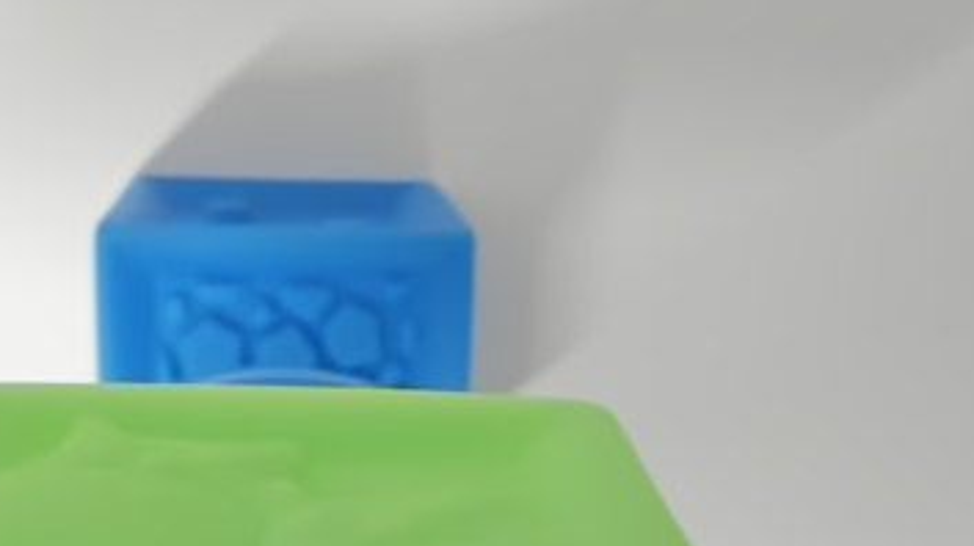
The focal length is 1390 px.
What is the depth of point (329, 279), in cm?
19.9
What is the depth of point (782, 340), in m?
0.25
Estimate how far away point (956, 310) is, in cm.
25.0
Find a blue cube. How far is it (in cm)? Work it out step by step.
Pixel: (291, 290)
Edges: (97, 280), (472, 286)
Size in pixels = √((472 - 97)² + (286 - 280)²) = 375 px
Real size ≈ 5.3 cm
Depth = focal length × real size / size in pixels = 1390 × 5.3 / 375 = 19.6 cm
